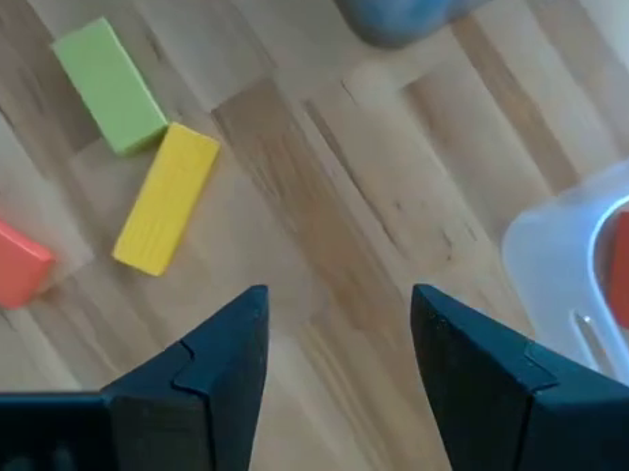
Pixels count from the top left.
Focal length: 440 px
Query: The camera is staying still. Which way should the light green bar at 102,74 move so it's centred from side to side in the photo?
(a) left
(b) right
Result: b
Query: To bring the yellow bar at 151,233 over to the light green bar at 102,74, does the robot need to move it down or up in the image?
(a) down
(b) up
Result: b
Query: Would a finger opening of 6.2 centimetres be too small for the light green bar at 102,74?
(a) Yes
(b) No
Result: b
Query: Does the width of the yellow bar at 151,233 fall short of 5.2 centimetres?
(a) Yes
(b) No
Result: a
Query: Without touching the camera, which way should the yellow bar at 151,233 be moved sideways so that it's centred horizontally in the frame?
(a) right
(b) left
Result: a
